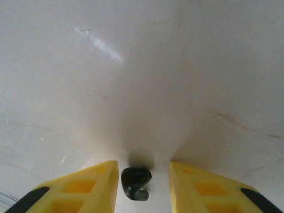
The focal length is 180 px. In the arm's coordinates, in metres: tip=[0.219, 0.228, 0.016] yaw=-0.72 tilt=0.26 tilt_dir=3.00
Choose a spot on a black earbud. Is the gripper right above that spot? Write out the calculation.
Black earbud: at (134, 181)
Where the gripper would land: (143, 168)
Gap right in the picture ≈ -0.004 m
Gap up in the picture ≈ -0.003 m
Picture right, in the arm's axes = (cos(yaw), sin(yaw)) = (cos(-0.72), sin(-0.72)) = (0.752, -0.659)
Picture up, in the arm's axes = (-sin(yaw), cos(yaw)) = (0.659, 0.752)
Move = gap right * picture right + gap up * picture up = -0.004 * (0.752, -0.659) + (-0.003) * (0.659, 0.752) = (-0.005, 0.000) m
New position = tip + move = (0.219, 0.228) + (-0.005, 0.000) = (0.214, 0.228) m
Length of the move = sqrt((-0.005)^2 + 0.000^2) = 0.005 m
Lined up (within 0.02 m)? 0.005 < 0.02, so yes
